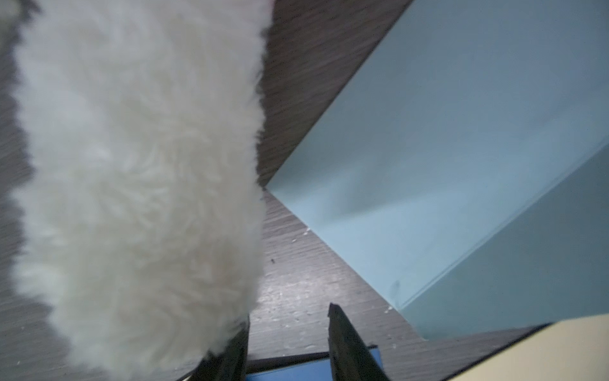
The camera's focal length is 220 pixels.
Who's closer to the camera, the spot at pixel (328, 272) or the spot at pixel (375, 39)?
=> the spot at pixel (375, 39)
Find the distance between the spot at pixel (396, 227) and the camera. A rough figure will do. Spell it out.
=> thirteen centimetres
Need depth of the spot at pixel (520, 282) from the camera. A rough figure will do. Spell it out.
=> twelve centimetres
How far are the spot at pixel (398, 72) and the spot at pixel (520, 282) from each other? A rough figure will do. Spell it out.
=> twelve centimetres
